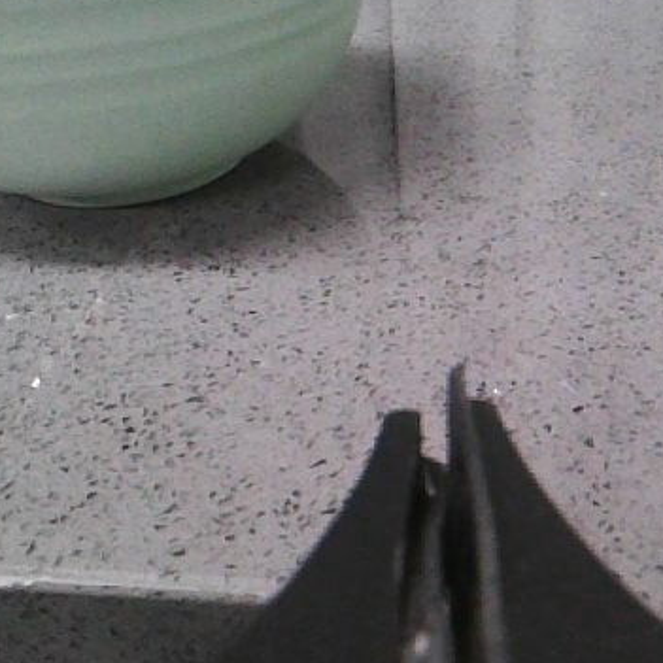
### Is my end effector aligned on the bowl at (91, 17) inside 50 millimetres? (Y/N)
N

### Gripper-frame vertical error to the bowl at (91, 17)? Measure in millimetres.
38 millimetres up

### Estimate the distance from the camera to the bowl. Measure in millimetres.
228 millimetres

